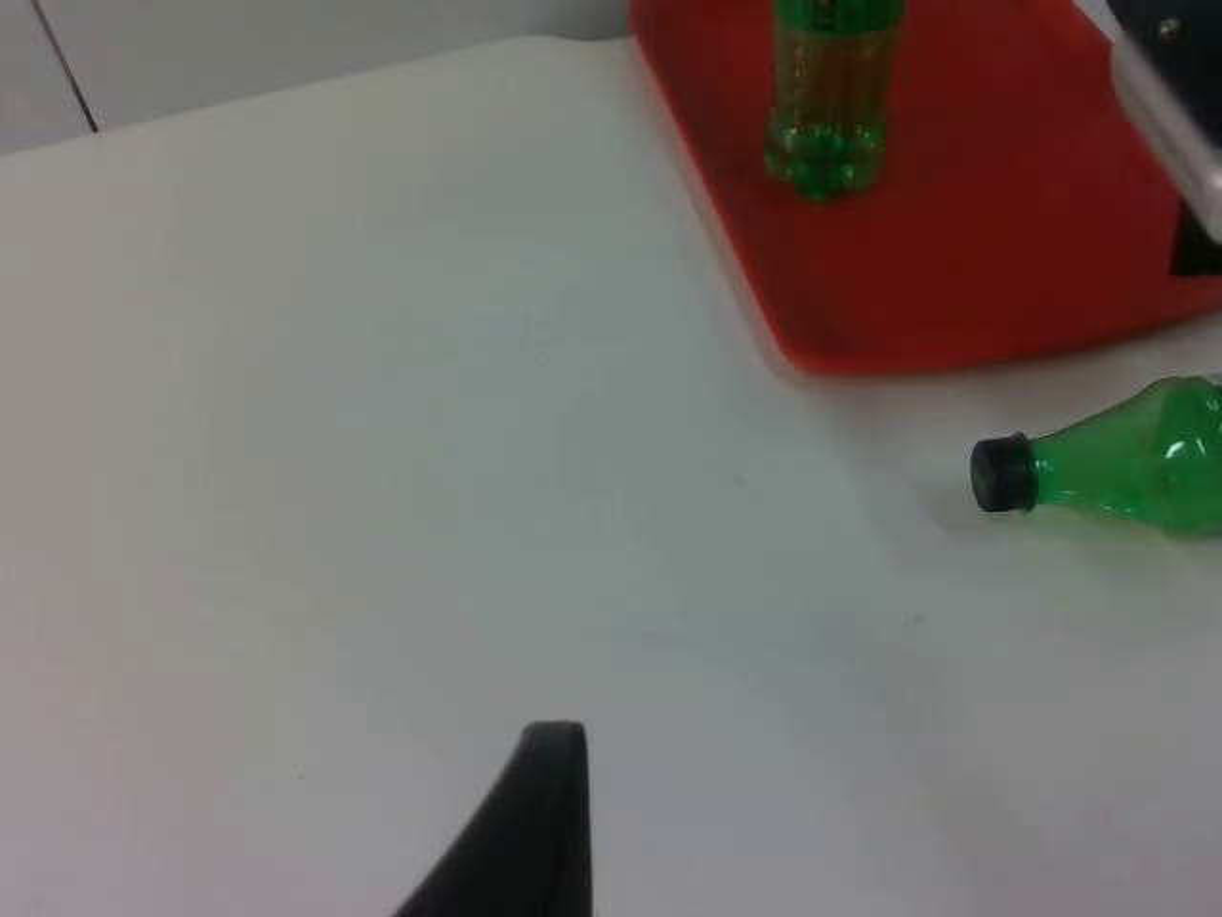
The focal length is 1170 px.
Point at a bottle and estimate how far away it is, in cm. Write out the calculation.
Pixel: (833, 42)
Opposite edges: (775, 96), (885, 101)
Size in pixels = sqrt((885 - 775)^2 + (101 - 96)^2) = 110 px
Physical size ≈ 5.5 cm
Depth = focal length * physical size / size in pixels = 1170 * 5.5 / 110 = 58.5 cm
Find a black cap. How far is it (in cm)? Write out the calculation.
Pixel: (1003, 463)
Opposite edges: (1000, 438), (1007, 510)
Size in pixels = sqrt((1007 - 1000)^2 + (510 - 438)^2) = 72 px
Physical size ≈ 2.8 cm
Depth = focal length * physical size / size in pixels = 1170 * 2.8 / 72 = 45.5 cm
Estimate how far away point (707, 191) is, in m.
0.636
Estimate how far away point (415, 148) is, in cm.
67.7
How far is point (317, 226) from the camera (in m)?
0.635
